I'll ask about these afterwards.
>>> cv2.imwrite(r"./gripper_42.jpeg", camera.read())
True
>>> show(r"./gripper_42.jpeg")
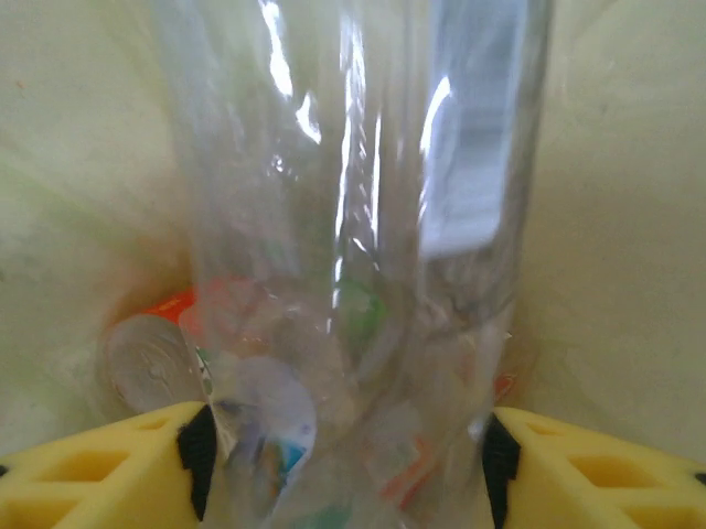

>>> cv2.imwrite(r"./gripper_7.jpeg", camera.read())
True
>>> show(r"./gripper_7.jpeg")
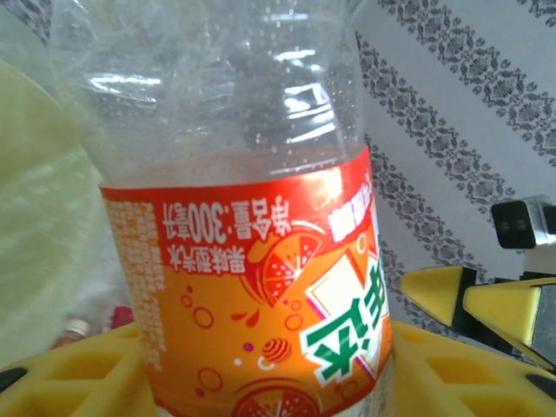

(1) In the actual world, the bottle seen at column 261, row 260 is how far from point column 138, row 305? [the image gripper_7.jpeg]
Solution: Approximately 0.026 m
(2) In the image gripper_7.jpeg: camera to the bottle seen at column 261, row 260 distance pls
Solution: Approximately 0.054 m
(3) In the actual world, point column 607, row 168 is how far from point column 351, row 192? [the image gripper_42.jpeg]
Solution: Approximately 0.100 m
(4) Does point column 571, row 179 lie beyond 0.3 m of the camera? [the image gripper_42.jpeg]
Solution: No
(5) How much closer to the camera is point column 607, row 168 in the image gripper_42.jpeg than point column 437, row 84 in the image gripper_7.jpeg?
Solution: 0.520 m
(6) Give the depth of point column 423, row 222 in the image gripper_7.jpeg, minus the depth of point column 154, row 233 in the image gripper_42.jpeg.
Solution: 0.509 m
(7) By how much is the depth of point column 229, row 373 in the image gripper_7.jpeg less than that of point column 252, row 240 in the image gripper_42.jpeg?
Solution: 0.152 m
